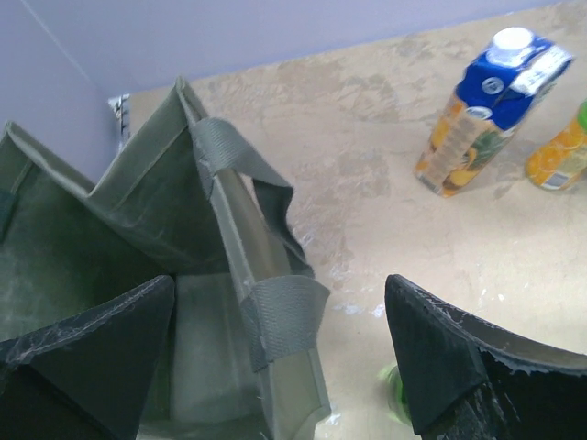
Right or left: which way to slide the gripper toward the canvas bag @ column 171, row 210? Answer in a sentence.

From the hand's current position, the canvas bag @ column 171, row 210 is to the left.

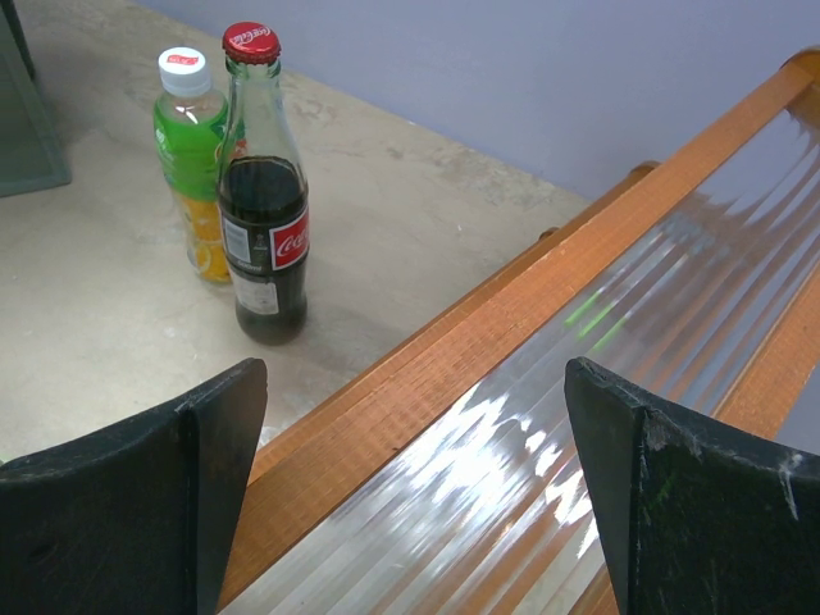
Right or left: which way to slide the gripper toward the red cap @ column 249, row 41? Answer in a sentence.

From the hand's current position, the red cap @ column 249, row 41 is to the left.

